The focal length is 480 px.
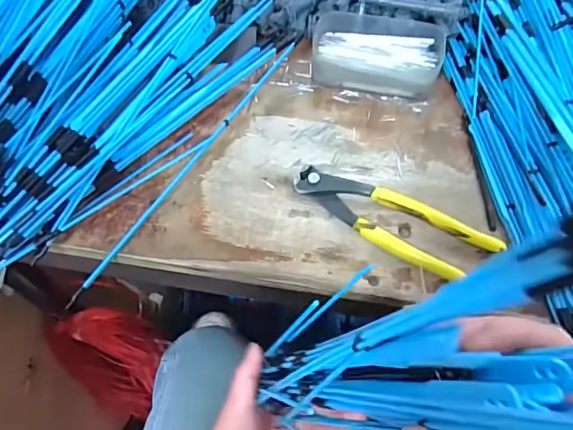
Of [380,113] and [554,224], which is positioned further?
[380,113]

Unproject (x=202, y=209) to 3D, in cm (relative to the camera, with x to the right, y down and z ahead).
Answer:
(-6.8, -0.4, 38.4)

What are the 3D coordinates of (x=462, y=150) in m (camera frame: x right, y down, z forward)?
(0.153, -0.056, 0.415)

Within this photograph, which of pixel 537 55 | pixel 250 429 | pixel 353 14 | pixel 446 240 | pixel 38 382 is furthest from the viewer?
pixel 38 382

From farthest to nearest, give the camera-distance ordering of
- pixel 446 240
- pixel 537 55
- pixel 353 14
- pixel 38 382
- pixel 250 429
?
pixel 38 382 > pixel 353 14 > pixel 537 55 > pixel 446 240 > pixel 250 429

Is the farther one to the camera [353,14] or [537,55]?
[353,14]

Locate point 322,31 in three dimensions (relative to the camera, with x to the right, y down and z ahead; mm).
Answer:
(35, -181, 468)

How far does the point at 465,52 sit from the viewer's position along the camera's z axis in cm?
45.0

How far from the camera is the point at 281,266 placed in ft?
1.18

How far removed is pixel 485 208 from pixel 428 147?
73 mm

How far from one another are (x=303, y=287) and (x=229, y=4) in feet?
0.98

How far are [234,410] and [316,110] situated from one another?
0.868 ft

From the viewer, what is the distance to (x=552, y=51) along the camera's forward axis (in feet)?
1.33

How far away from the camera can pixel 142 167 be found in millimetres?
406

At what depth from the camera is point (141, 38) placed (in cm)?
40.8

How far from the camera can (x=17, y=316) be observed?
49.7cm

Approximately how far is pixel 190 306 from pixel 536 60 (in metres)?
0.85

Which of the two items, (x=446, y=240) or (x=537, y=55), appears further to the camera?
(x=537, y=55)

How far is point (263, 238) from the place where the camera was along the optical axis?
37.0cm

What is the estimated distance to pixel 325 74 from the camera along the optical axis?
17.80 inches

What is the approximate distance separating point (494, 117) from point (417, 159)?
0.244ft

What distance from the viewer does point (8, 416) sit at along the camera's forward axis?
1.567ft

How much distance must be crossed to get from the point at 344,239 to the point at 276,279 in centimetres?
6.1
